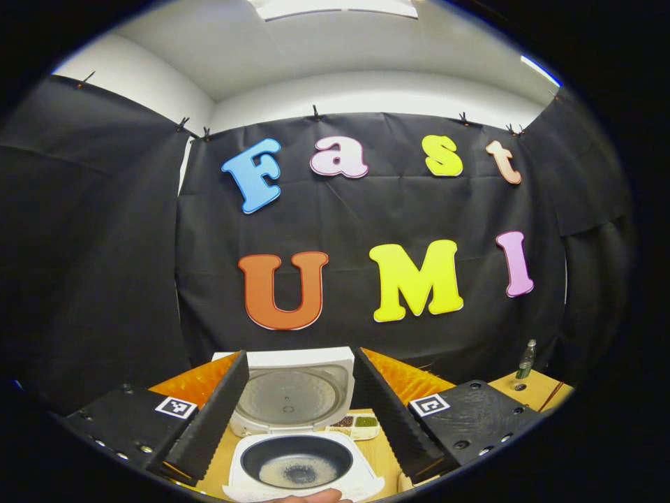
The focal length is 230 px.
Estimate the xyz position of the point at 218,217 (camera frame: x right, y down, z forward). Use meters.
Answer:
(-0.439, -0.150, 0.757)

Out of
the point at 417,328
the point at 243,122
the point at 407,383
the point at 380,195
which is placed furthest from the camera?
the point at 243,122

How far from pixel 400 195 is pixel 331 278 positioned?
16.40 inches

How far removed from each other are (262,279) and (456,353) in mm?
756

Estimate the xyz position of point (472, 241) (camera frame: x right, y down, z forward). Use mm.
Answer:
(501, -43, 697)

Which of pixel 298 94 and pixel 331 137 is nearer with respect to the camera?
pixel 331 137

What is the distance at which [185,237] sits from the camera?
0.716 meters

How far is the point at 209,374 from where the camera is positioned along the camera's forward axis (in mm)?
92

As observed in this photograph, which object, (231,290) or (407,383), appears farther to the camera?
(231,290)

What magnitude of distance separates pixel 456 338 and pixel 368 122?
1.030 m

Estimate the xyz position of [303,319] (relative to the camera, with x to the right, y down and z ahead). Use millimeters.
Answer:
(-99, 251, 685)

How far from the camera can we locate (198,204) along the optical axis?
751mm

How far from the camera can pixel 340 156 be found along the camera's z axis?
0.805 meters

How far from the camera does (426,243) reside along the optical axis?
73.0 cm

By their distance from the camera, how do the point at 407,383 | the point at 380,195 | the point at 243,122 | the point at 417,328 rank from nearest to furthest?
the point at 407,383, the point at 417,328, the point at 380,195, the point at 243,122

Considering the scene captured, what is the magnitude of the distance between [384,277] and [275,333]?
41.6 centimetres

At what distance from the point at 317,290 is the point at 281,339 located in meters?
0.221

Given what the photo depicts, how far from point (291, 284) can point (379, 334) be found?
1.144ft

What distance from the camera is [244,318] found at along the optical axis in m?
0.679

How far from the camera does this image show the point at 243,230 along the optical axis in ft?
2.473

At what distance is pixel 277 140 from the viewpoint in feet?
2.691

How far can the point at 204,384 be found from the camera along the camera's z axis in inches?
3.14

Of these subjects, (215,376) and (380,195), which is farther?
(380,195)
